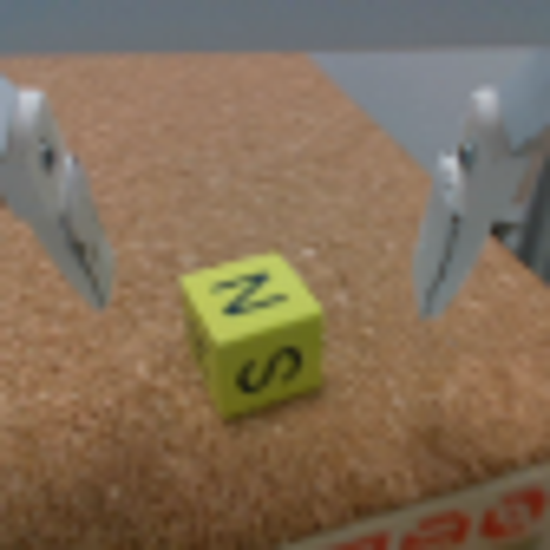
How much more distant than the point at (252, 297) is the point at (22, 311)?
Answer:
Estimated 0.048 m.
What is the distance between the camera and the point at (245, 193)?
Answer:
0.331 m.
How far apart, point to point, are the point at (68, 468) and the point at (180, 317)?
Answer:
Close to 0.072 m.
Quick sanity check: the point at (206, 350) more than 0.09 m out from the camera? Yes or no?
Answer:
Yes.
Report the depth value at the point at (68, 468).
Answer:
Close to 0.206 m.
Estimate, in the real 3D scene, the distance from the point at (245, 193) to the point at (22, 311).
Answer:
They're about 0.118 m apart.
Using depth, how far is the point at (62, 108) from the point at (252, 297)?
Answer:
About 0.250 m apart.
